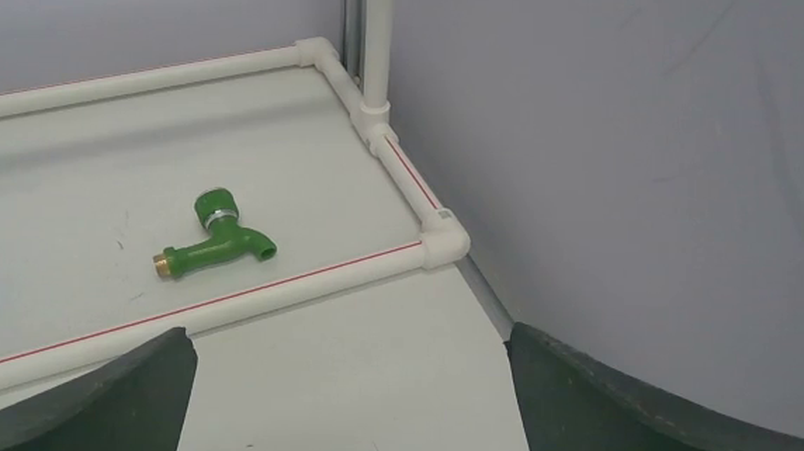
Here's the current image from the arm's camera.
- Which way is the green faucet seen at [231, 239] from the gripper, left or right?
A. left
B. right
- A.
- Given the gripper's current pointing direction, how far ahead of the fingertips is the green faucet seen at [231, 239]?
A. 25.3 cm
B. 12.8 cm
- A.
